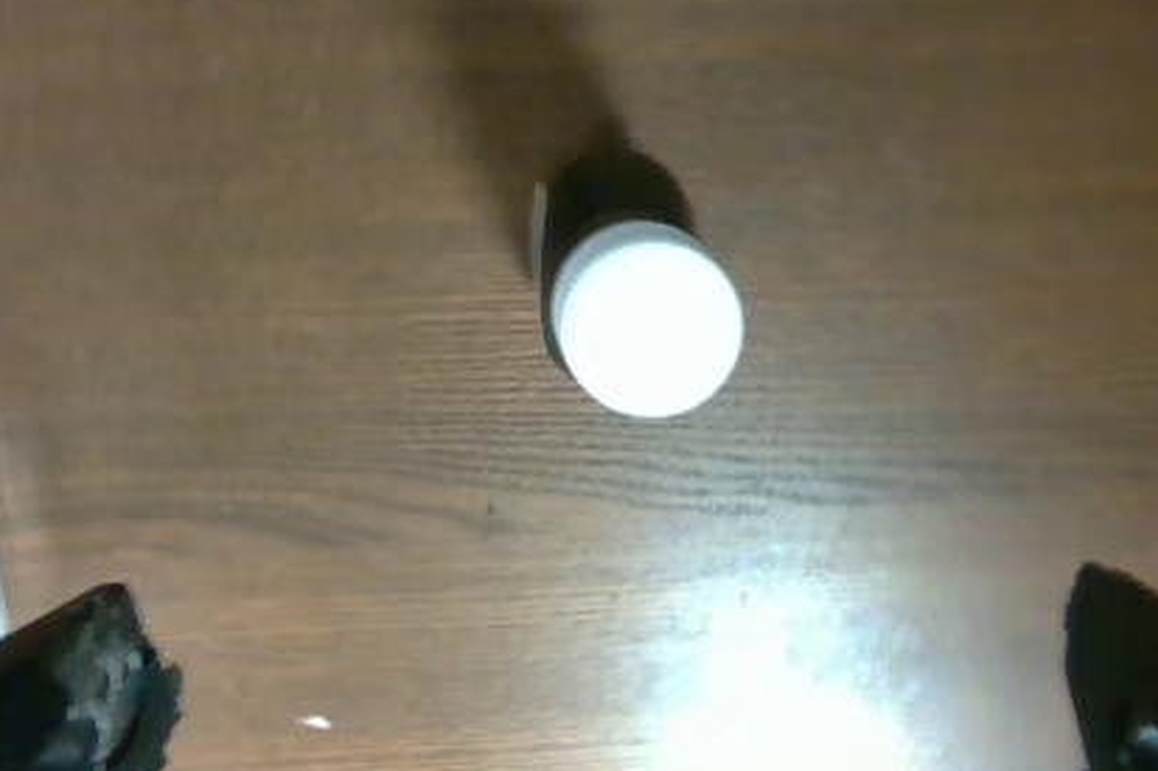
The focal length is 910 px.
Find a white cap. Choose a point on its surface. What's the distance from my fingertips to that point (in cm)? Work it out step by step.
Where the fingertips would meet: pixel (567, 636), depth ≈ 9.5 cm
White cap: pixel (649, 321), depth ≈ 14.7 cm
Forward = object depth − fingertip depth = 14.7 − 9.5 = 5.2 cm
Right of the fingertips ≈ 1.3 cm
Down from the fingertips ≈ -3.2 cm
Straight-line distance = √(forward² + right² + down²) = √(5.2² + 1.3² + (-3.2)²) = 6.2 cm
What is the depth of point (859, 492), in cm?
27.9
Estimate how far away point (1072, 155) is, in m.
0.26
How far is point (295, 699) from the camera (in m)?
0.28
